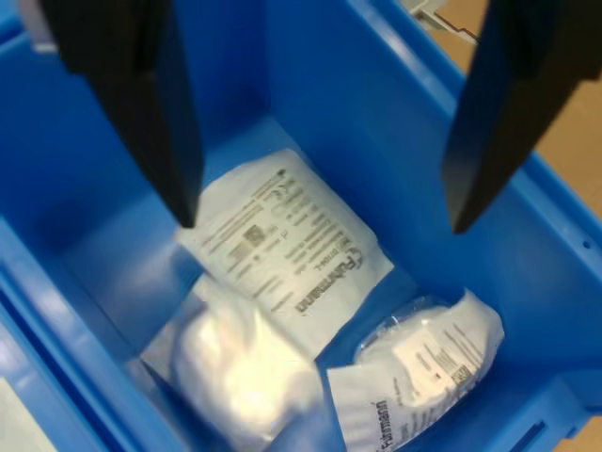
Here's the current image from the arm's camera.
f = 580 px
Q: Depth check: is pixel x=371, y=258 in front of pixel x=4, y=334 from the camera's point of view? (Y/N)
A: N
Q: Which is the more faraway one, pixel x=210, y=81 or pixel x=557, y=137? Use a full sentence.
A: For pixel x=210, y=81 versus pixel x=557, y=137, the deeper object is pixel x=557, y=137.
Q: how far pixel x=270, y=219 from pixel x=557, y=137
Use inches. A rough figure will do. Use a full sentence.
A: The distance of pixel x=270, y=219 from pixel x=557, y=137 is about 8 inches.
